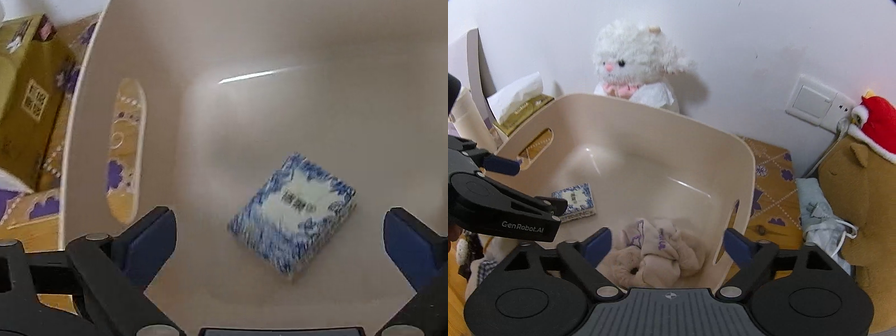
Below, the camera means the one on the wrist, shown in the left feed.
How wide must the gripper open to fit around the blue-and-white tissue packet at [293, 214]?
About 2.5 inches.
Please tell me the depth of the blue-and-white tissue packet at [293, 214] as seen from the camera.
About 9.1 inches.
